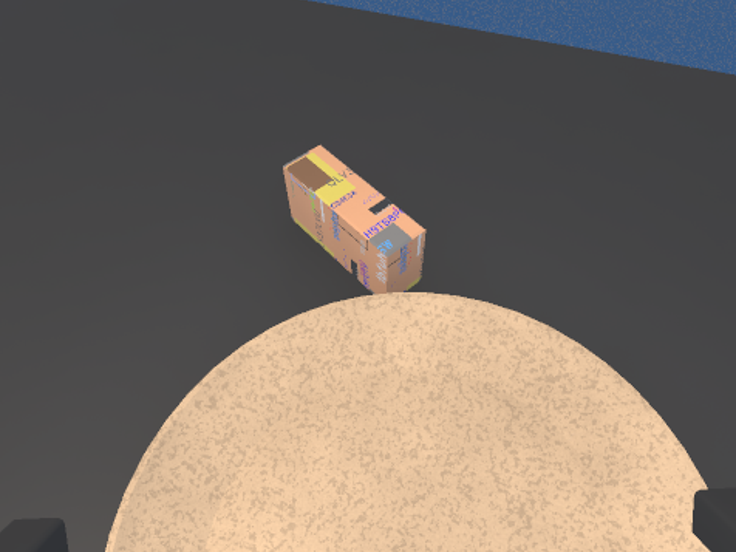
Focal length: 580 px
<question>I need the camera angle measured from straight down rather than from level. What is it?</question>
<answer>~36 deg.</answer>
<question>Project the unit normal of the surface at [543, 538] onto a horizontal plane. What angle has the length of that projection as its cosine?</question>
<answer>~90 deg.</answer>
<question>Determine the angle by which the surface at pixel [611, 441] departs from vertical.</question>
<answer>~57 deg.</answer>
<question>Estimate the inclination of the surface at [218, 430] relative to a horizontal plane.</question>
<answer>~34 deg.</answer>
